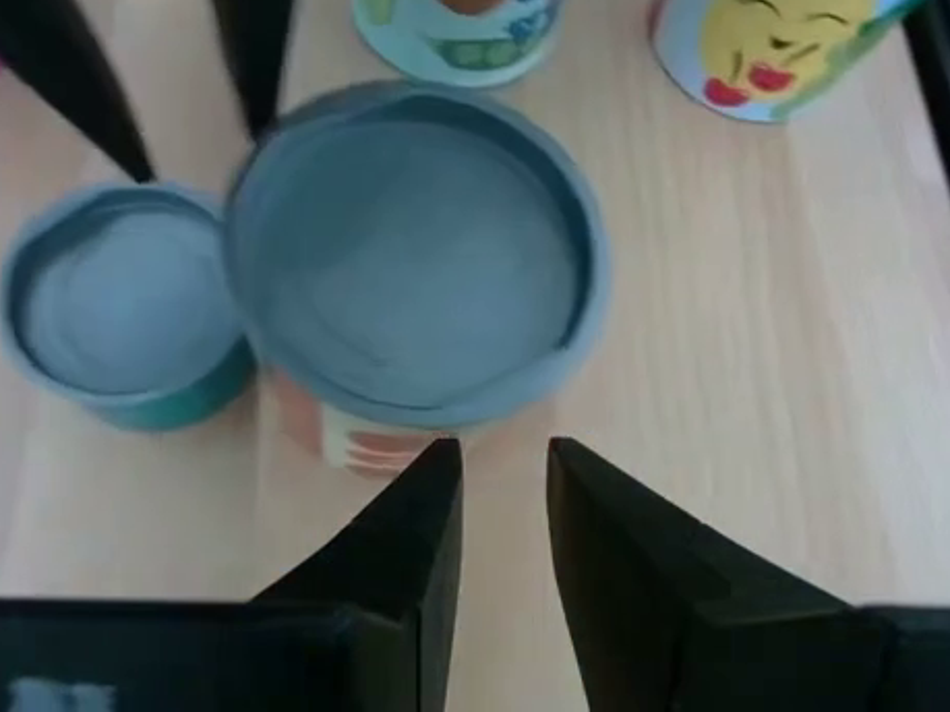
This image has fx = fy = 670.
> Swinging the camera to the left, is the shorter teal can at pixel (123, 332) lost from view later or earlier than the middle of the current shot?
later
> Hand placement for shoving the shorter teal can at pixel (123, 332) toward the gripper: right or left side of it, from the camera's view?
left
